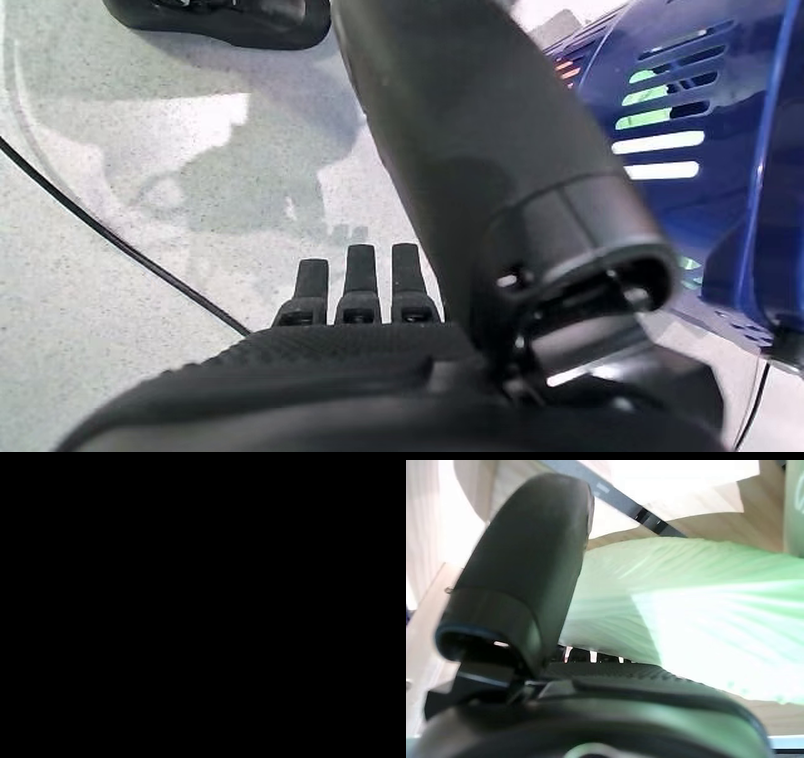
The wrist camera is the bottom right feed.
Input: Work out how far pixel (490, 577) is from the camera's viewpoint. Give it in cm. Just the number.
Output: 5.5
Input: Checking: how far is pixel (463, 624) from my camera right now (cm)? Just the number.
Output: 4.9
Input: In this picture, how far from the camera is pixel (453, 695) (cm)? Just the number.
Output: 5.1
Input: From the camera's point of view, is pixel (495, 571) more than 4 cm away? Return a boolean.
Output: true
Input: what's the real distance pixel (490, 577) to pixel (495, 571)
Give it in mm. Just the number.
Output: 2
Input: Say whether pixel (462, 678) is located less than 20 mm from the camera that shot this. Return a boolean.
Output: false
